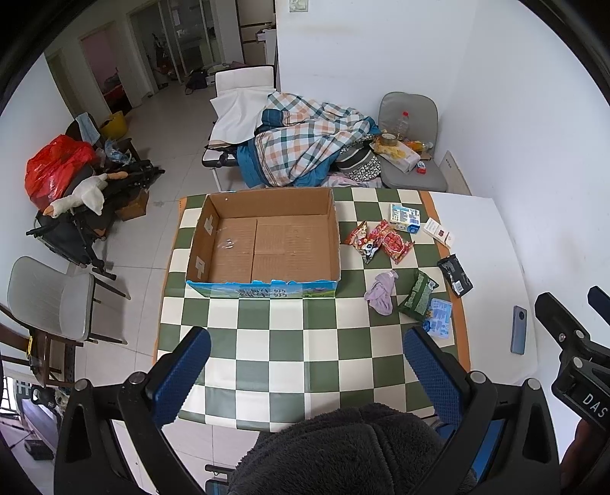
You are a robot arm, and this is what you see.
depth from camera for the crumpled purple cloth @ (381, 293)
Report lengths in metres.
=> Approximately 0.512 metres.
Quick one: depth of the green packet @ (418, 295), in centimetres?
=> Around 50.8 centimetres.
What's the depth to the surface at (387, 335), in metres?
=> Depth: 0.505 metres.
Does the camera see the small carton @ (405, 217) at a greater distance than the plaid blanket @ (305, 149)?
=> no
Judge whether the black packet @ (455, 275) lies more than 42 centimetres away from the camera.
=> yes
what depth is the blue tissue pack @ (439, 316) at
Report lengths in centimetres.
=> 48.5 centimetres from the camera.
